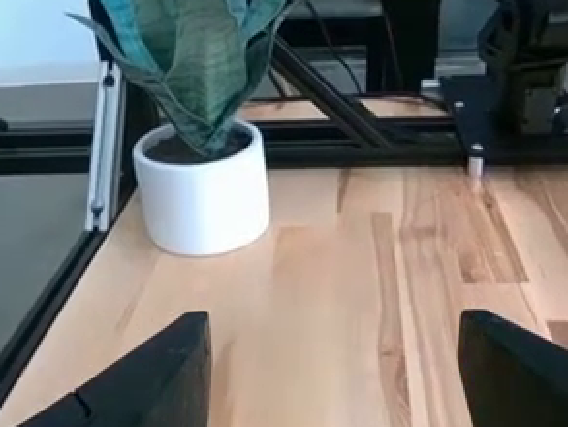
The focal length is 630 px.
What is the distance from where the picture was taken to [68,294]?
433 mm

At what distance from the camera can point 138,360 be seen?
84 mm

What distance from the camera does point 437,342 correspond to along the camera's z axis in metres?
0.367

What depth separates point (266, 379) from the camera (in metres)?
0.348

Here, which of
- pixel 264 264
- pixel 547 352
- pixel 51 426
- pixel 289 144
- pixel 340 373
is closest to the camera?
pixel 51 426

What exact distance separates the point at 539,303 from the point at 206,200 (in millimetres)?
230

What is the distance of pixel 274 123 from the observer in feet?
2.050

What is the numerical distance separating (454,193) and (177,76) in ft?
0.827

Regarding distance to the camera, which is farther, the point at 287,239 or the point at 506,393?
the point at 287,239

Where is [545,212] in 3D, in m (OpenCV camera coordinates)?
(0.203, 0.000, 0.485)

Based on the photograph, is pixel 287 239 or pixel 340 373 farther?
pixel 287 239

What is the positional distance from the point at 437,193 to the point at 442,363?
0.660 ft

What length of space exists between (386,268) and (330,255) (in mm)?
43

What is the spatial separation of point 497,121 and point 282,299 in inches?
11.54

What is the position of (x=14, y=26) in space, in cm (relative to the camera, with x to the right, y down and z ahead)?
(-136.9, -94.8, 320.0)

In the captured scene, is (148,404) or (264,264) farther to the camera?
(264,264)

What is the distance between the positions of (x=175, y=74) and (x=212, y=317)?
155mm

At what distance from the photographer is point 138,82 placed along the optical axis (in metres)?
0.418

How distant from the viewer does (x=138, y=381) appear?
0.076m

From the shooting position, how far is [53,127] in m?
0.649

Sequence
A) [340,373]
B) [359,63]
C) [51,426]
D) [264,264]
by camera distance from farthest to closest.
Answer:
[359,63] → [264,264] → [340,373] → [51,426]

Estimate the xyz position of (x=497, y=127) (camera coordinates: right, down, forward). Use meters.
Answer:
(0.192, -0.077, 0.568)

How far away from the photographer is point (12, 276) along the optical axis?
1944 millimetres
